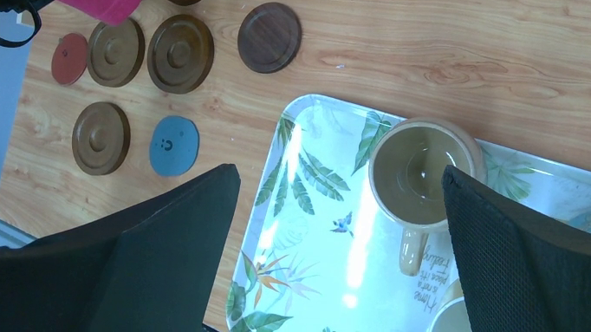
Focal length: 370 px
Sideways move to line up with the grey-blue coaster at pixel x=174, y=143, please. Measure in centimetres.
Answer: 23.6 cm left
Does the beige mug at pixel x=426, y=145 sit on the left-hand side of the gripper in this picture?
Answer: No
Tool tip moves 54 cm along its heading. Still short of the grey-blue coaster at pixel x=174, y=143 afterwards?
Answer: No
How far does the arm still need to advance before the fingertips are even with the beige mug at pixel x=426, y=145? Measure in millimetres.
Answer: 115 mm
